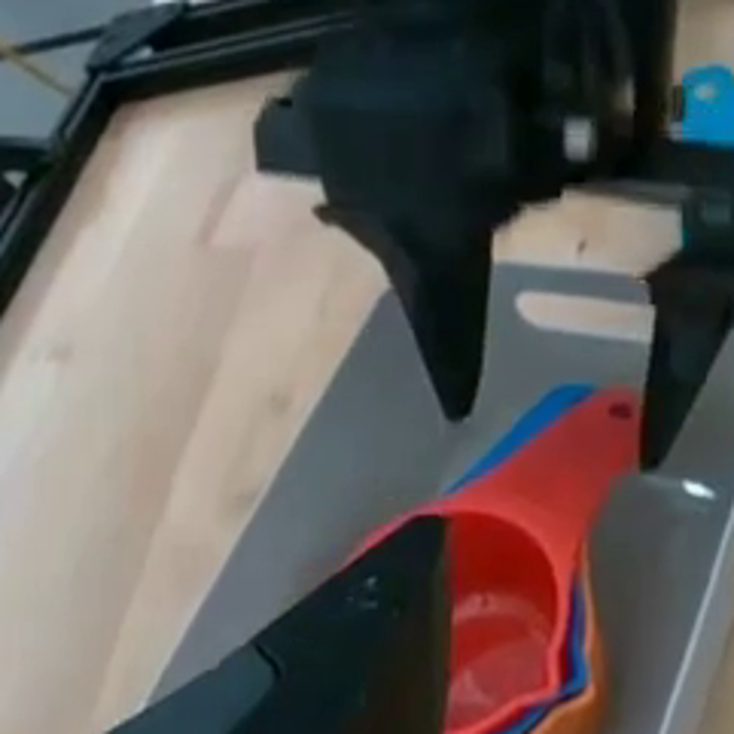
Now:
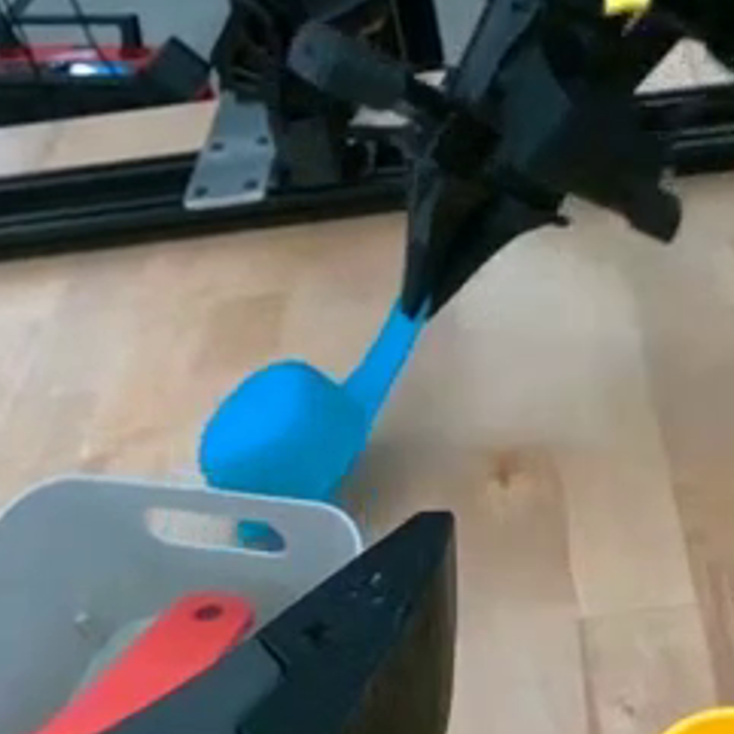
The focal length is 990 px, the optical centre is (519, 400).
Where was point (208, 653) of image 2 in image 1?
[595, 439]
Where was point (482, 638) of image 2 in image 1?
out of view
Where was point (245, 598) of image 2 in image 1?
[621, 386]
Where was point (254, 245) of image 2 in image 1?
hidden
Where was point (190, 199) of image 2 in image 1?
out of view
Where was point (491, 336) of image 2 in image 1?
out of view
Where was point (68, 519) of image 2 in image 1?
hidden
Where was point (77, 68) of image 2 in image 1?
out of view
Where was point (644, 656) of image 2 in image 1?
out of view
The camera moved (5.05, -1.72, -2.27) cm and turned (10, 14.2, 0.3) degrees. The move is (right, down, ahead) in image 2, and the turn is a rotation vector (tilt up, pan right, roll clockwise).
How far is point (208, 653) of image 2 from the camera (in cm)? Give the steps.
Match in image 1: (595, 439)
Lens distortion: small
Corrected for the turn = (595, 439) rotated by (-10, -14.2, -0.3) degrees = (347, 618)
Parallax in x = 347 - 208 = 139 px
Pixels from centre = 347 - 519 = -172 px
Depth = (focal length · move right - pixels from centre · move ahead) / parallax = (990 · 5.05 - (-172) · (-2.27)) / 139 = (4999.5 - 390.44) / 139 = 4609.06 / 139 = 33.2 cm
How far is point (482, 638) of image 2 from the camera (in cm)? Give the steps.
Match in image 1: out of view, so can't triangulate
Estimated depth ≈ 38.1 cm
